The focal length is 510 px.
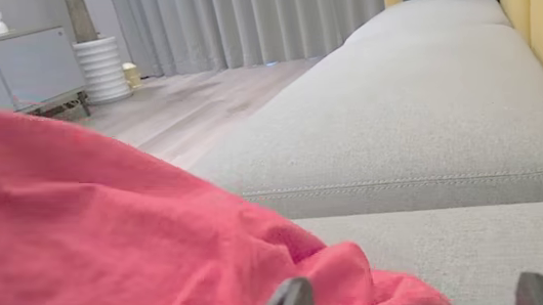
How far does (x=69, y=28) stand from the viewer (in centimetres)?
370.8

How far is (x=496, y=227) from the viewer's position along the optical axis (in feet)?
1.075

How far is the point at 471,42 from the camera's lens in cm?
112.0

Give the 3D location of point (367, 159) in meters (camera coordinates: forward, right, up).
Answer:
(0.605, 0.111, -0.006)

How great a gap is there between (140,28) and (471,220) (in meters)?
4.070

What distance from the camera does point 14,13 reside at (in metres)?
3.440

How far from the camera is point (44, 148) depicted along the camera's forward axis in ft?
0.962

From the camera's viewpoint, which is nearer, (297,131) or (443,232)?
(443,232)

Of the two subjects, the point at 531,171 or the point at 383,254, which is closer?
the point at 383,254

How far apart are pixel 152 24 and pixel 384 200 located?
3.812m

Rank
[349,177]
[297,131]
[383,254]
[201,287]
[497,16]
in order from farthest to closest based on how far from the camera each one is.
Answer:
[497,16], [297,131], [349,177], [383,254], [201,287]

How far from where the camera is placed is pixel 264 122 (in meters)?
0.814

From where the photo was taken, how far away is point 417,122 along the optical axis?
64.7 centimetres

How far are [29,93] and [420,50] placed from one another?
237.5 cm

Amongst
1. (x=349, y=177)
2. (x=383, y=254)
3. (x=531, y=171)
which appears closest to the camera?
(x=383, y=254)

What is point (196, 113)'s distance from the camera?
111.62 inches

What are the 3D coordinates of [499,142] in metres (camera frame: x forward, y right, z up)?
(0.559, 0.260, 0.017)

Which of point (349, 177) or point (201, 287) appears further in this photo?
point (349, 177)

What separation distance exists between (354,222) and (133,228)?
185 millimetres

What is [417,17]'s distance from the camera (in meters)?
1.743

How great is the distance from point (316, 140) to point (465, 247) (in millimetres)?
383

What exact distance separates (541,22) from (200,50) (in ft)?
10.426

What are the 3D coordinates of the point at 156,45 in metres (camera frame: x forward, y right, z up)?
(4.184, -0.788, 0.742)
